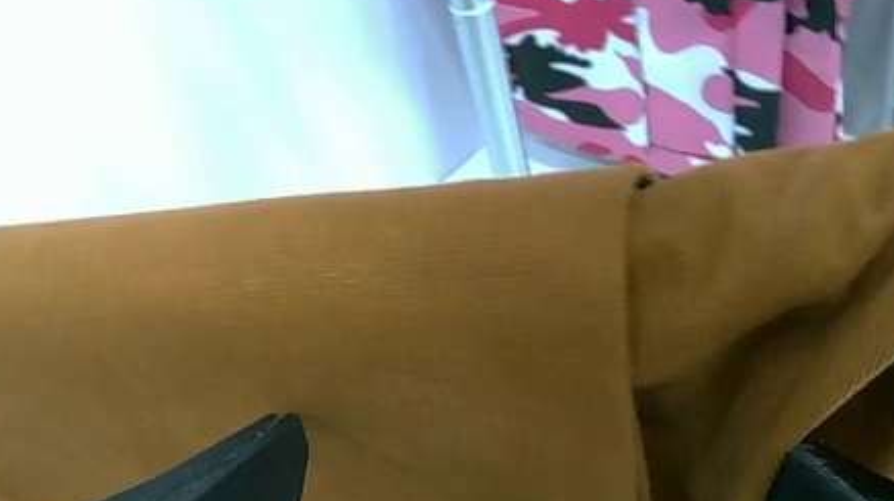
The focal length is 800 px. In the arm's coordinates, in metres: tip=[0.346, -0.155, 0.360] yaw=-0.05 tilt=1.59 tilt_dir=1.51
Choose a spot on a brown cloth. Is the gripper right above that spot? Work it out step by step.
Brown cloth: at (459, 432)
Where the gripper would land: (514, 433)
Error right in the picture ≈ -0.004 m
Error up in the picture ≈ -0.010 m
Picture right, in the arm's axes = (cos(yaw), sin(yaw)) = (cos(-0.05), sin(-0.05)) = (0.999, -0.050)
Picture up, in the arm's axes = (-sin(yaw), cos(yaw)) = (0.050, 0.999)
Move = error right × picture right + error up × picture up = -0.004 × (0.999, -0.050) + (-0.010) × (0.050, 0.999) = (-0.004, -0.010) m
Goal = tip + move = (0.346, -0.155) + (-0.004, -0.010) = (0.342, -0.165) m
Length of the move = √((-0.004)² + (-0.010)²) = 0.011 m
Lined up (within 0.02 m)? 0.011 < 0.02, so yes
